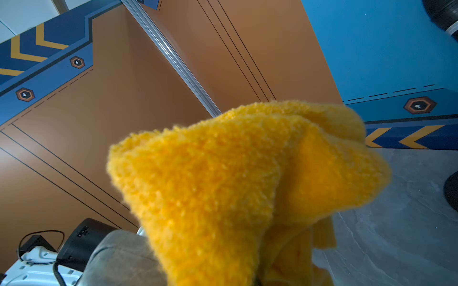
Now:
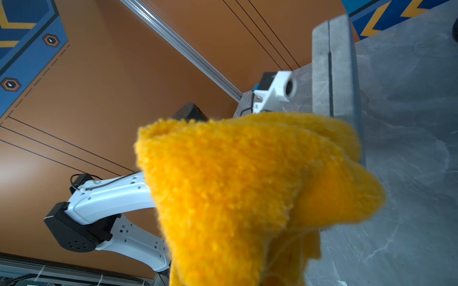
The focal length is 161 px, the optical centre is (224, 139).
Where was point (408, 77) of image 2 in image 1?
[397, 215]
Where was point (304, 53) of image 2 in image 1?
hidden
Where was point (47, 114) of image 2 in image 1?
[49, 127]
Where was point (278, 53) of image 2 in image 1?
hidden
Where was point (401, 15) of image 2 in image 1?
[400, 141]
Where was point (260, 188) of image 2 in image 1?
moved
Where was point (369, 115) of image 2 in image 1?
[355, 238]
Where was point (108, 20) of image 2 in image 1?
[135, 54]
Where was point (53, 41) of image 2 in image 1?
[78, 63]
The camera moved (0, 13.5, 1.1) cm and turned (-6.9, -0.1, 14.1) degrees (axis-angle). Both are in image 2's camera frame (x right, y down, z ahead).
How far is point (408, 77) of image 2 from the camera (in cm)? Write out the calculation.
Match in image 1: (397, 215)
Lens distortion: small, but non-square pixels can throw off triangulation
Estimated depth ≈ 33.6 cm
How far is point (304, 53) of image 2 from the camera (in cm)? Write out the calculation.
Match in image 1: hidden, so can't triangulate
Estimated depth ≈ 61.1 cm
